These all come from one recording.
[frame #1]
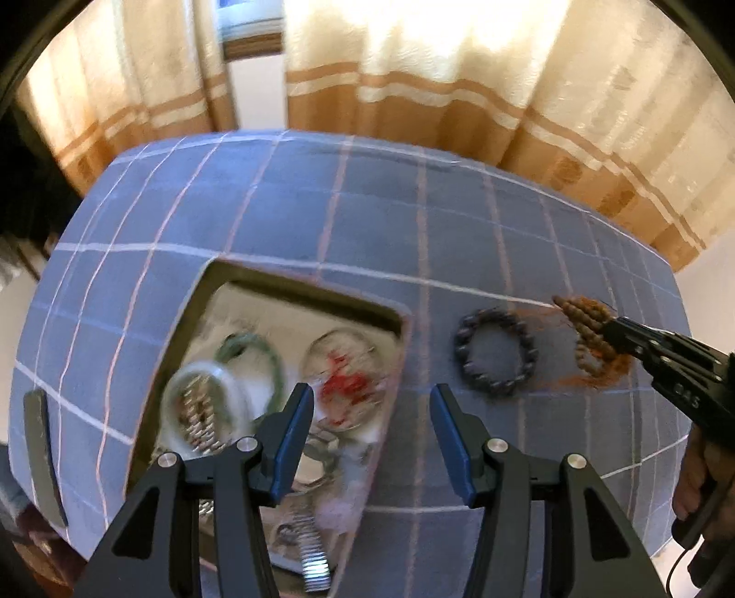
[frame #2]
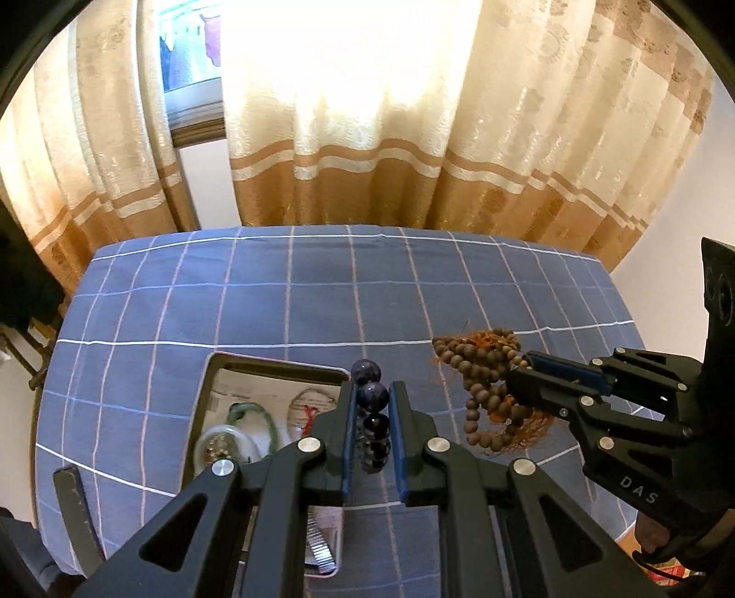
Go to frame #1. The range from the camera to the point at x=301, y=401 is 4 in.
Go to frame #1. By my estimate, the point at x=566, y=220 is 12 in from the camera.
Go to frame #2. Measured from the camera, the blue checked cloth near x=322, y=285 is 15 in away.
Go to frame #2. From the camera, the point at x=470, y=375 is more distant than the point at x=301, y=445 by 3 in.
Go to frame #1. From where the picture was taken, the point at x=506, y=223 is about 11 in away.
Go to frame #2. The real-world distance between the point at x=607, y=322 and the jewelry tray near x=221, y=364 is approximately 26 in.
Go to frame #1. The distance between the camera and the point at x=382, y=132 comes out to 22 in.
